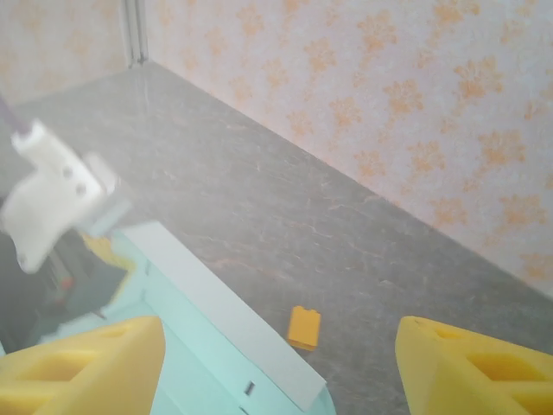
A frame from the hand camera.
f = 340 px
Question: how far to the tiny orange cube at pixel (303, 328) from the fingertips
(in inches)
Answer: 11.6 in

